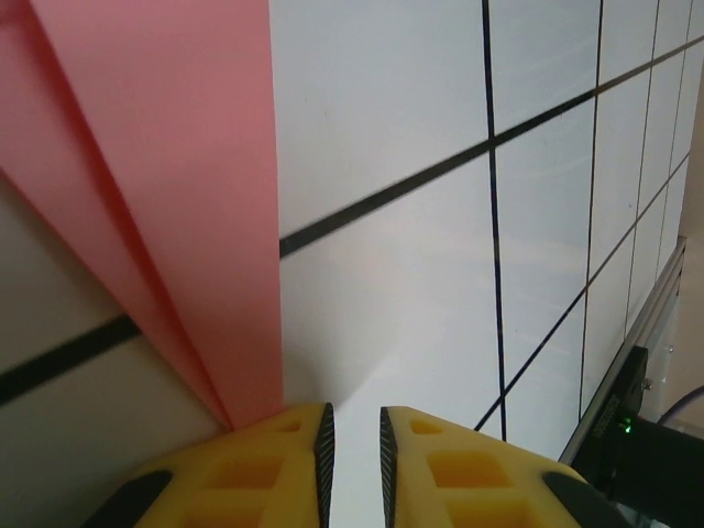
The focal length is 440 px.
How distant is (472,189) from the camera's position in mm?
130

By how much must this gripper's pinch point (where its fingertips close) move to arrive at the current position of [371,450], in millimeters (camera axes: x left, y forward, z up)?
(-4, 22, -15)

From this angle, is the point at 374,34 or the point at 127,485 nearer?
the point at 127,485

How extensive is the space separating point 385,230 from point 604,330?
0.810 feet

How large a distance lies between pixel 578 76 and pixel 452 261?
0.356 feet

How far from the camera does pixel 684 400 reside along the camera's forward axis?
14.45 inches

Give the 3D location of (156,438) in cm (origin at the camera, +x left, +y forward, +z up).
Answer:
(3.2, 7.1, -2.8)

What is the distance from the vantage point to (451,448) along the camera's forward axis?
0.070 metres

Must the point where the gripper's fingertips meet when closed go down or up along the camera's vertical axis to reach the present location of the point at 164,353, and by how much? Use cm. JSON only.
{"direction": "up", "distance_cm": 2.0}

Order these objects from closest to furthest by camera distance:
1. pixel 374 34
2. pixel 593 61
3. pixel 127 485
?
pixel 127 485 < pixel 374 34 < pixel 593 61

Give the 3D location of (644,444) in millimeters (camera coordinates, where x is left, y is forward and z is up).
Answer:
(-203, 297, -123)

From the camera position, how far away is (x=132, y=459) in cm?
6.8

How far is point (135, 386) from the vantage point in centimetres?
6.7

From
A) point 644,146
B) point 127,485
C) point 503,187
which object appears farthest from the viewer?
point 644,146

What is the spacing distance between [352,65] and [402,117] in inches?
0.74

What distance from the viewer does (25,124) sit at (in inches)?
2.03

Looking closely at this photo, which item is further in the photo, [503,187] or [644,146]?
[644,146]

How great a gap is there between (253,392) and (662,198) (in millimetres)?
393

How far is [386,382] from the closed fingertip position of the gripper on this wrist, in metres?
0.023

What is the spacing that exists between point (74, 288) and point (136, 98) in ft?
0.090

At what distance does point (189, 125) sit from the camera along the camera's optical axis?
66 millimetres

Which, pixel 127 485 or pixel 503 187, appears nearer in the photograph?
pixel 127 485

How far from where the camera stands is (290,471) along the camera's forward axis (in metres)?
0.064

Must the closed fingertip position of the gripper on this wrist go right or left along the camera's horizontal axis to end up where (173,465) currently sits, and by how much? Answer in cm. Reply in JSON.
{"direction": "left", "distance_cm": 2.8}

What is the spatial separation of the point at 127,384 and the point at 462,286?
0.099m

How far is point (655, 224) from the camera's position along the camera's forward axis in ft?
1.144

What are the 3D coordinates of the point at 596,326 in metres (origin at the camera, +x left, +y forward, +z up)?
(-0.152, 0.266, -0.037)
